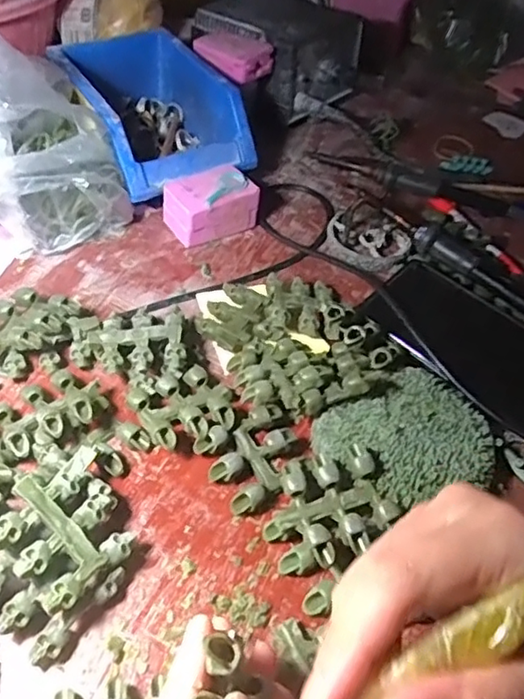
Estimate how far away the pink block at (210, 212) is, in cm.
50.2
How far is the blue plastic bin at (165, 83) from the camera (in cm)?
55.6
